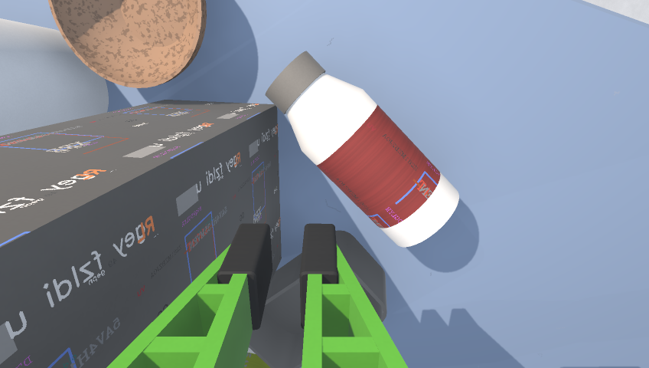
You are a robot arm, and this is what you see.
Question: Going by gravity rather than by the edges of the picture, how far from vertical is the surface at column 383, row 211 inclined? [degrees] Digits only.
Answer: 67

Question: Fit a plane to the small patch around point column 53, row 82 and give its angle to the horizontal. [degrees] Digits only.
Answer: 85

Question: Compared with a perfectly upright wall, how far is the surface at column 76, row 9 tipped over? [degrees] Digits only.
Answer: 31

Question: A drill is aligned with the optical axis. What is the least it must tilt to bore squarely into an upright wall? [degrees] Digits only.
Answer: 67

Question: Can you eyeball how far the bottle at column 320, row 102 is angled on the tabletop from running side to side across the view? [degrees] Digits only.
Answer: 45

